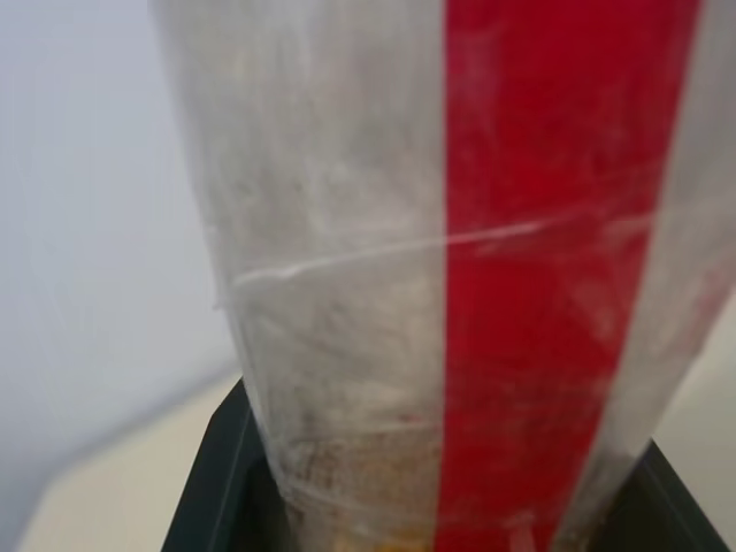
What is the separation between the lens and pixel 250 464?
0.063m
